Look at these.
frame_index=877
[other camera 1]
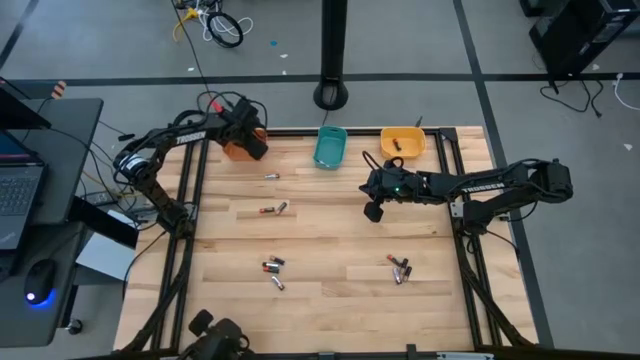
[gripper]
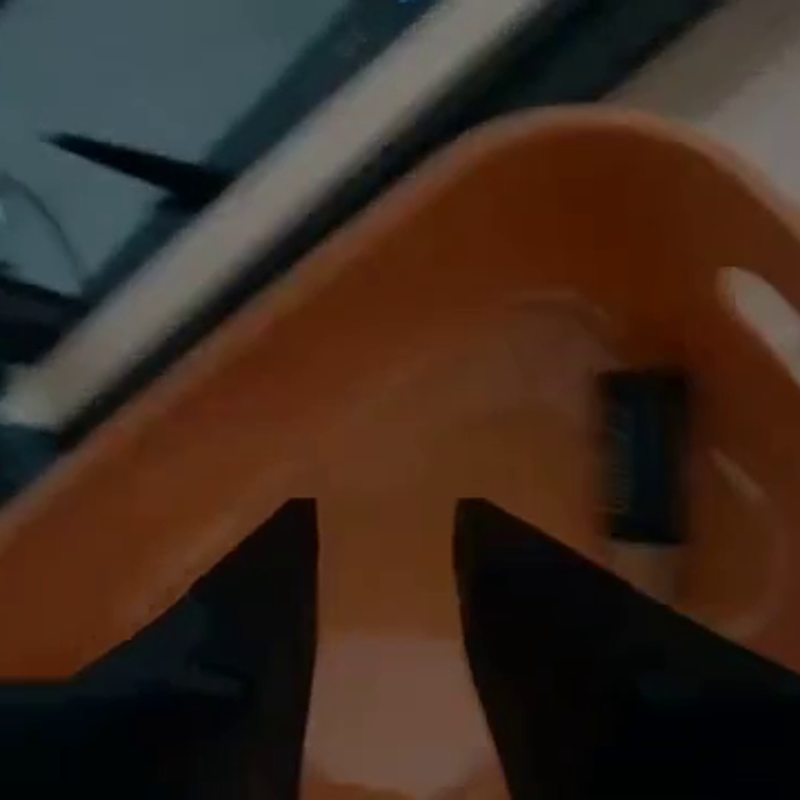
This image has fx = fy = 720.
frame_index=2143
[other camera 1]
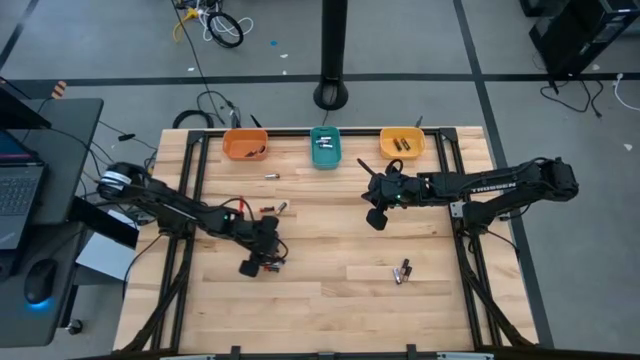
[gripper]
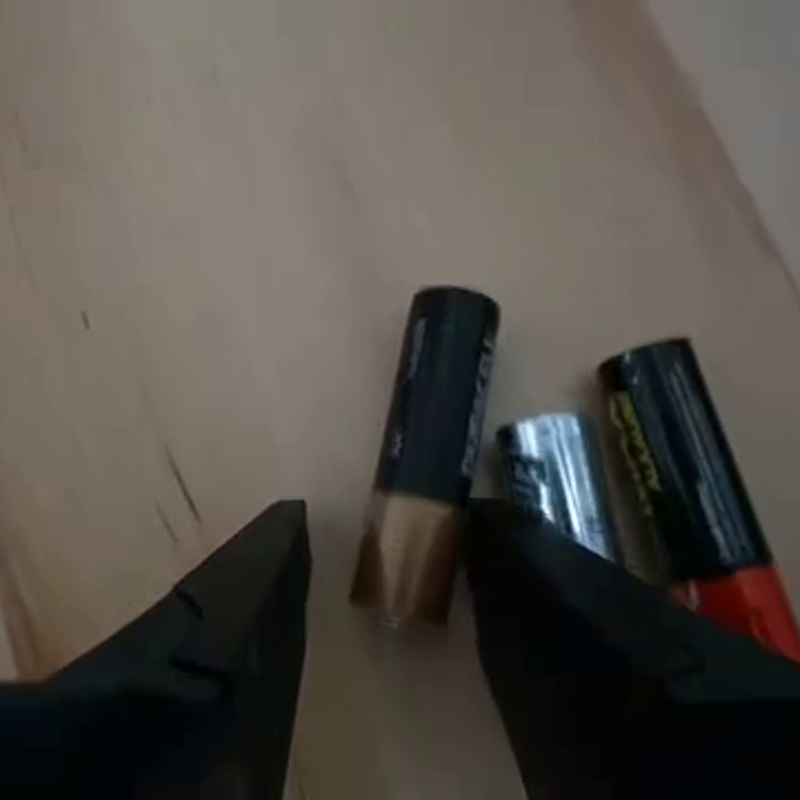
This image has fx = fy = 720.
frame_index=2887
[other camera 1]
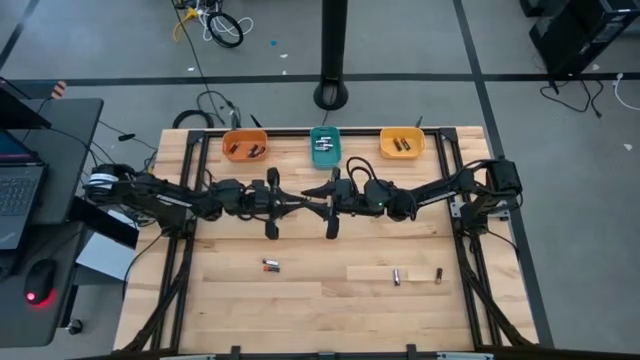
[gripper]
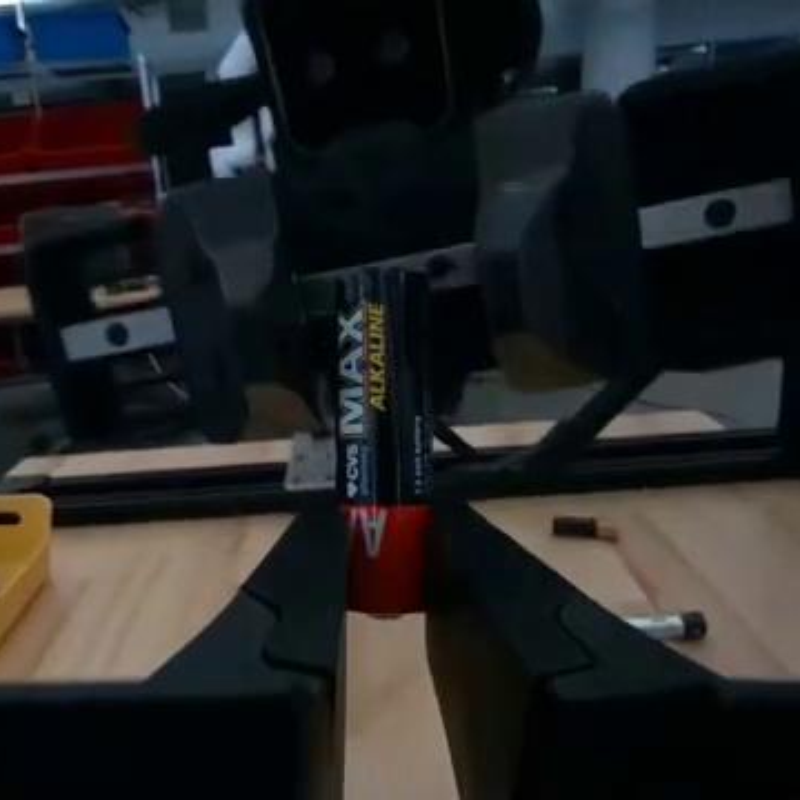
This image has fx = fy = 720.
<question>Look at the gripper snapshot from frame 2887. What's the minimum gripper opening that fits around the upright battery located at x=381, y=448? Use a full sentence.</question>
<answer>A grasp on the upright battery located at x=381, y=448 requires a jaw opening of about 0.5 inches.</answer>
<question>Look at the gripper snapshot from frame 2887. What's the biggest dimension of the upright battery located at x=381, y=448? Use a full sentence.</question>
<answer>The longest side of the upright battery located at x=381, y=448 is approximately 1.9 inches.</answer>
